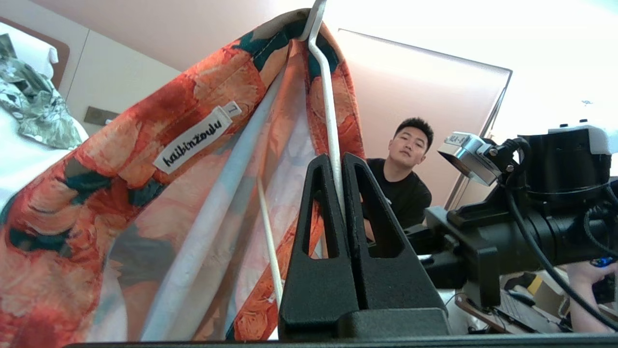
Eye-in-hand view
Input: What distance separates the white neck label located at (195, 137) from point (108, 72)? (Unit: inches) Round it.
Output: Approximately 75 in.
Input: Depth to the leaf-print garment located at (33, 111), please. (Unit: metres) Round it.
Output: Approximately 0.77 m.
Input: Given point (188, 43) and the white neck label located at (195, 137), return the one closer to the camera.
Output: The white neck label located at (195, 137).
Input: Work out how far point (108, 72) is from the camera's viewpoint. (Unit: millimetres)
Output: Approximately 1666 mm.
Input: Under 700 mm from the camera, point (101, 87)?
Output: No.
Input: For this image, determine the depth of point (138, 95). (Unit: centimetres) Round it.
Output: Approximately 180 cm.
